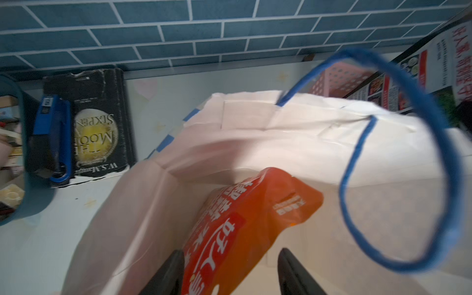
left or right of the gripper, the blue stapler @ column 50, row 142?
left
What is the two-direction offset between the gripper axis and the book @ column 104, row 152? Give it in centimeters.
25.1 cm left, 4.9 cm down
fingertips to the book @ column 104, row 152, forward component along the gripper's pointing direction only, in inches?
approx. 9.3 in
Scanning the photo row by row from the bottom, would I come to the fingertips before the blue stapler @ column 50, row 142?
yes
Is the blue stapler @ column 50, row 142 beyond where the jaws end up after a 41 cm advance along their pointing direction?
no
